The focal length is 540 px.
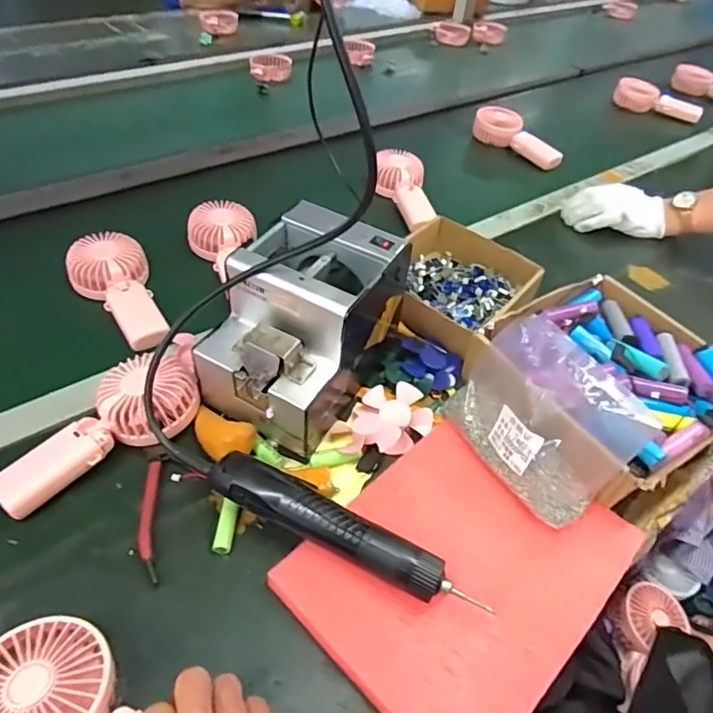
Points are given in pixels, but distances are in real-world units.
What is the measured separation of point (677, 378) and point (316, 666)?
422mm

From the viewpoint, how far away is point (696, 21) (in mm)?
1794

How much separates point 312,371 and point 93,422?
0.20 m

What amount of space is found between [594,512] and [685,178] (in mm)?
897

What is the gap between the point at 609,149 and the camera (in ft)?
3.61

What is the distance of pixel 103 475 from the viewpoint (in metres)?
0.47

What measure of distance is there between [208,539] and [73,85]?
2.977ft

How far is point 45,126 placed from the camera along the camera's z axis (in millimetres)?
1034

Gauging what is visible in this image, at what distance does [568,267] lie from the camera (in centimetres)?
72.2

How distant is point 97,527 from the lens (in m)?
0.45

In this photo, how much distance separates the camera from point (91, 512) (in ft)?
1.49

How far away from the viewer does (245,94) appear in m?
1.09

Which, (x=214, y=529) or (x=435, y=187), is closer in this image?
(x=214, y=529)

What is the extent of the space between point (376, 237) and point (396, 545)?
0.27 metres

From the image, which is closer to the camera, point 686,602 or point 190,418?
point 190,418

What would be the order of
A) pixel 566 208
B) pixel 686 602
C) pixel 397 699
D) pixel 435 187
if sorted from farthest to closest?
pixel 435 187, pixel 566 208, pixel 686 602, pixel 397 699

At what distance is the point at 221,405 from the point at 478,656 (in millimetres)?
307

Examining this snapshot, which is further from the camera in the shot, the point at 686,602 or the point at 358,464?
the point at 686,602

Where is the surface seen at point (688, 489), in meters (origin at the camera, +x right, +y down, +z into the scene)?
(0.317, 0.127, 0.513)

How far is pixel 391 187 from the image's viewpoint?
814 millimetres

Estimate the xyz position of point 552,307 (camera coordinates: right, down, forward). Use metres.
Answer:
(0.221, -0.055, 0.607)

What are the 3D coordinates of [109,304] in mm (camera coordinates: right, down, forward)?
(-276, -59, 602)

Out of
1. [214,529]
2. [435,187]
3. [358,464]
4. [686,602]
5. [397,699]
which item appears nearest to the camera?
[397,699]
